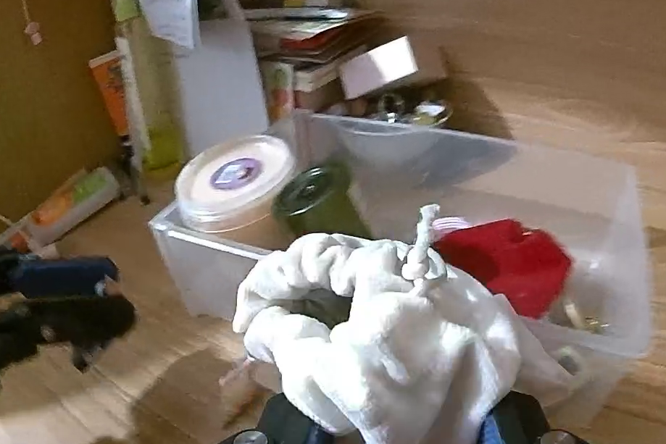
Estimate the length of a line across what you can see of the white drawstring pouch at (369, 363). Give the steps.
True size: about 4.8 cm
Edge pixels: (306, 414), (474, 279)
Size in pixels = sqrt((474 - 306)^2 + (414 - 279)^2) = 216 px
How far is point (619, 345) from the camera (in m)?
0.16
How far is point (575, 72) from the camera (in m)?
0.35
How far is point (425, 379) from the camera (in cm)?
8.5
